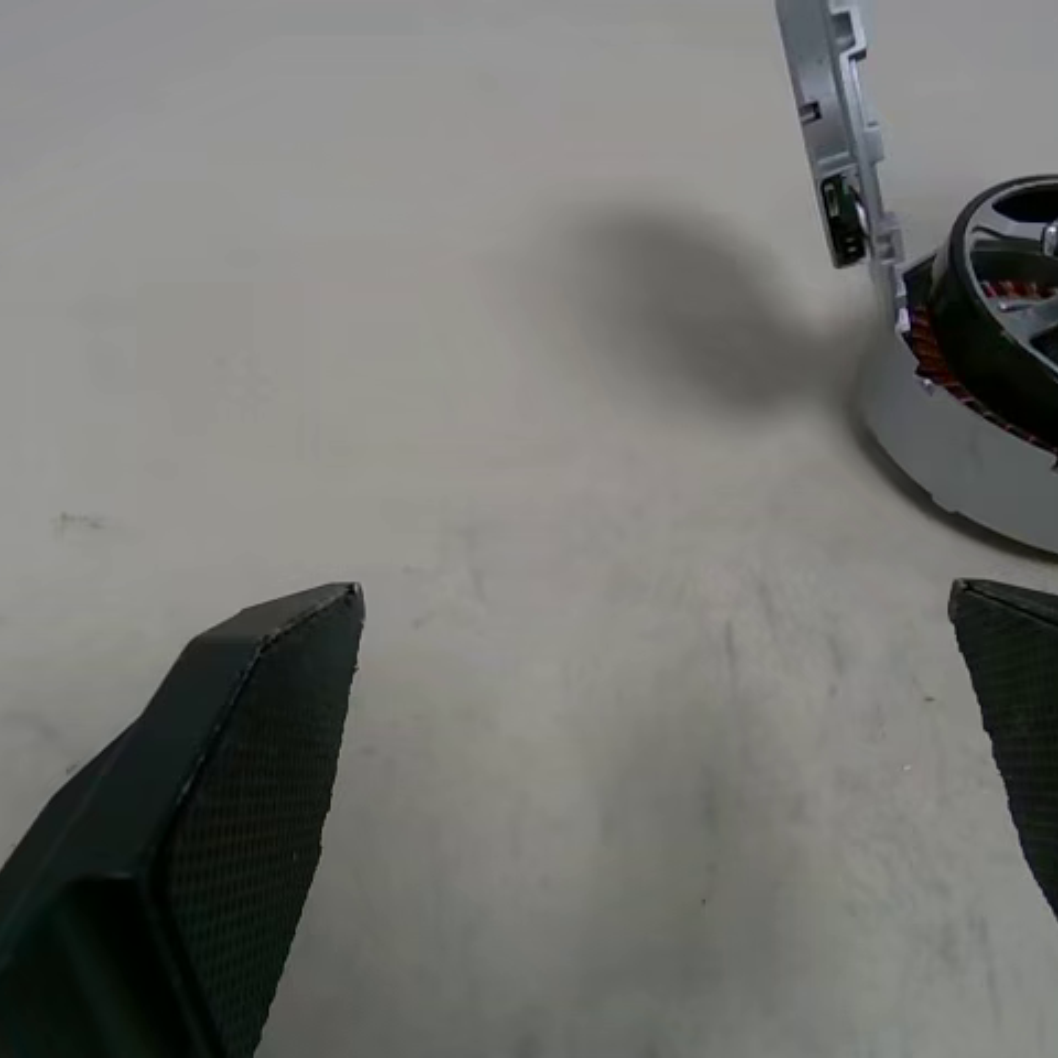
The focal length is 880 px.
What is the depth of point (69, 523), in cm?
17.2
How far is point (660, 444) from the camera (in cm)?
20.0
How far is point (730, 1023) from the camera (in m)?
0.131
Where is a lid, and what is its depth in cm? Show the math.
Pixel: (821, 31)
Opposite edges: (812, 166), (883, 151)
Apparent size = sqrt((883 - 812)^2 + (166 - 151)^2) = 73 px
Actual size ≈ 1.4 cm
Depth = focal length * actual size / apparent size = 880 * 1.4 / 73 = 16.9 cm
